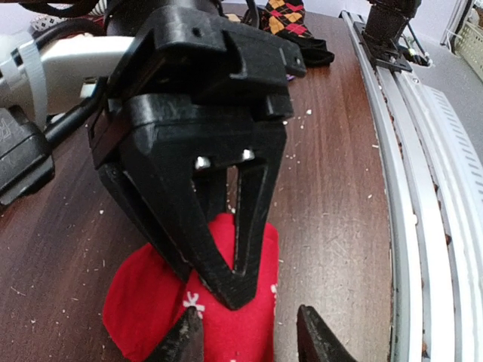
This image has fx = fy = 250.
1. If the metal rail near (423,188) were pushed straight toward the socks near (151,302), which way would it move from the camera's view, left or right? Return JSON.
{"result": "left"}
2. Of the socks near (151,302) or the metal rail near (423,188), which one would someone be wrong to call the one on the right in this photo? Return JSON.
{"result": "the socks"}
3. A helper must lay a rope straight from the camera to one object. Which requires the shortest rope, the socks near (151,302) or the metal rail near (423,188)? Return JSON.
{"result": "the socks"}
